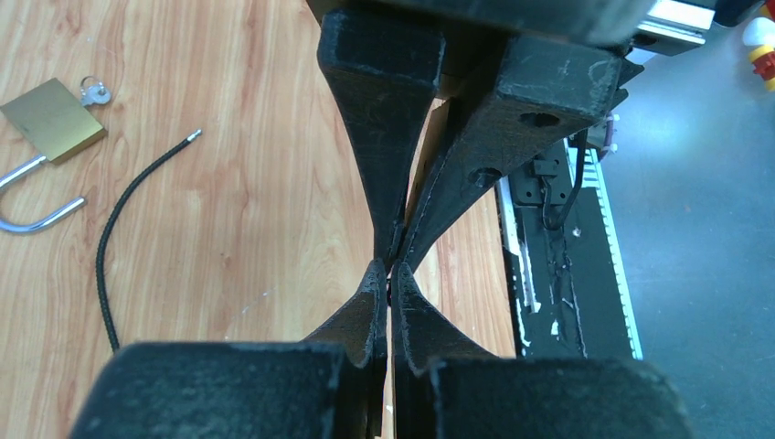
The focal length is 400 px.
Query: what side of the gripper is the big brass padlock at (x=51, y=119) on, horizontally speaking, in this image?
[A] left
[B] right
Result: [A] left
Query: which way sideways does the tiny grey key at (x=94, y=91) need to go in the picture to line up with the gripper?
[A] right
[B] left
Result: [A] right
